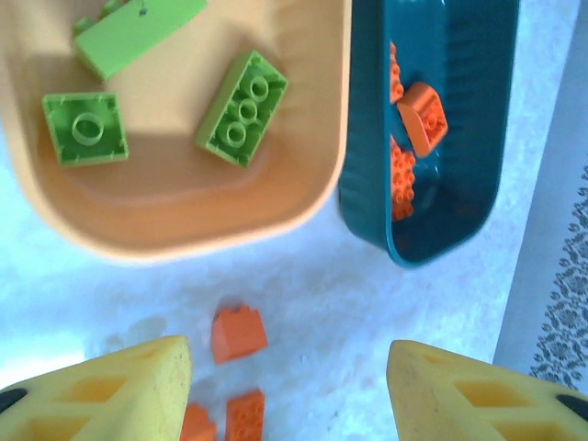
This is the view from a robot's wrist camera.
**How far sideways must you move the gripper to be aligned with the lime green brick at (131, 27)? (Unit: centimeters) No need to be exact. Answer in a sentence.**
It comes to 7 centimeters to the left.

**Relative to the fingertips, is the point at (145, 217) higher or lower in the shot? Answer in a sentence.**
In the shot, the point at (145, 217) appears higher than the fingertips.

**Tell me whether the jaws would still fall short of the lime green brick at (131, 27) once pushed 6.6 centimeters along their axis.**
yes

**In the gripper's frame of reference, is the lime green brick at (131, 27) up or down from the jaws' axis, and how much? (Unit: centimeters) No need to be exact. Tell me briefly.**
Target offset 8 centimeters up.

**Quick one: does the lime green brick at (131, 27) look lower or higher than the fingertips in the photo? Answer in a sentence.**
In the photo, the lime green brick at (131, 27) appears higher than the fingertips.

